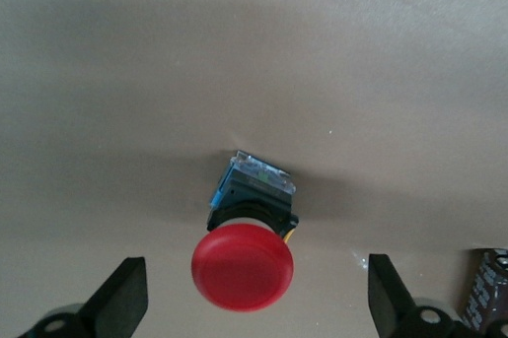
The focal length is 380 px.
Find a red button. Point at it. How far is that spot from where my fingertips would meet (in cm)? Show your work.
Where the fingertips would meet: at (259, 264), depth ≈ 16.4 cm
Red button: at (242, 261), depth ≈ 13.9 cm
Ahead = object depth - fingertip depth = 13.9 - 16.4 = -2.5 cm
Right of the fingertips ≈ -0.5 cm
Down from the fingertips ≈ -1.1 cm
Total distance = sqrt(ahead^2 + right^2 + down^2) = sqrt((-2.5)^2 + (-0.5)^2 + (-1.1)^2) = 2.8 cm
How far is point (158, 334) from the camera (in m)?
0.244
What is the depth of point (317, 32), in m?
0.190
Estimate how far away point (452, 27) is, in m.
0.191
